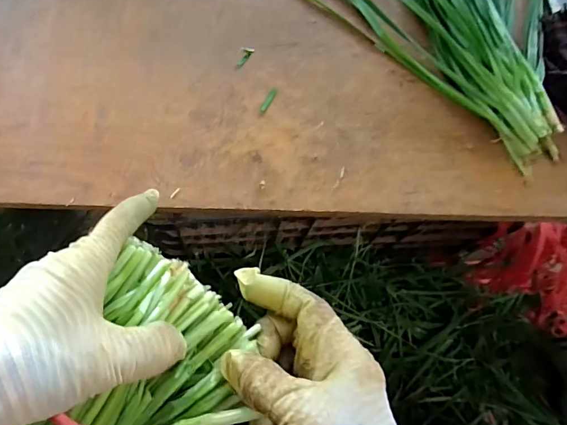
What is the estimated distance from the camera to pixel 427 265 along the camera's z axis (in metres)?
0.69

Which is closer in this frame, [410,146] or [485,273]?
[410,146]

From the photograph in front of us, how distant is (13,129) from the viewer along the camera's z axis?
39.8cm

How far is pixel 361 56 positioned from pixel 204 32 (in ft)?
0.61

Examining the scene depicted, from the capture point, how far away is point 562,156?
1.487 ft

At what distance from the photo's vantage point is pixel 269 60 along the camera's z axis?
464 mm

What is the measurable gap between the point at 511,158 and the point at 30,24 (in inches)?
21.95

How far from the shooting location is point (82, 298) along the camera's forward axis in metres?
0.17

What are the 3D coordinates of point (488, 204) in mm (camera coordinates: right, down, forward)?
(191, -9, 432)

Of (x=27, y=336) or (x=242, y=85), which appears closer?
(x=27, y=336)

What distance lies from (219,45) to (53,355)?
0.41 meters

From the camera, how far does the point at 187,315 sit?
21.8 centimetres

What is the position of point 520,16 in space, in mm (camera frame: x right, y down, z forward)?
(259, -221, 503)

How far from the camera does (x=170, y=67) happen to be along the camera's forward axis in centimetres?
45.2

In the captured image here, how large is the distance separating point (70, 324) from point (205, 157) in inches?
10.66

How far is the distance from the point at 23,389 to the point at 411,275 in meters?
0.59

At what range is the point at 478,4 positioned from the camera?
486mm

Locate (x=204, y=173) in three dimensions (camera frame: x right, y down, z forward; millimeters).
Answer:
(-81, -40, 405)

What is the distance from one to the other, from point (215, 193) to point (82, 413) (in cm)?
24.6

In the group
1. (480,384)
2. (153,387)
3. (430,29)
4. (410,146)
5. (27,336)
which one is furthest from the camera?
(480,384)

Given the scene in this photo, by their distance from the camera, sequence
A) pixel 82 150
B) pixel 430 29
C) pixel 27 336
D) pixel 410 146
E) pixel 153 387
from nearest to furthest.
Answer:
pixel 27 336 → pixel 153 387 → pixel 82 150 → pixel 410 146 → pixel 430 29

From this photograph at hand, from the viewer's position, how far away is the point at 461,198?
0.43 m

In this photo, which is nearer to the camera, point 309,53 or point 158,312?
point 158,312
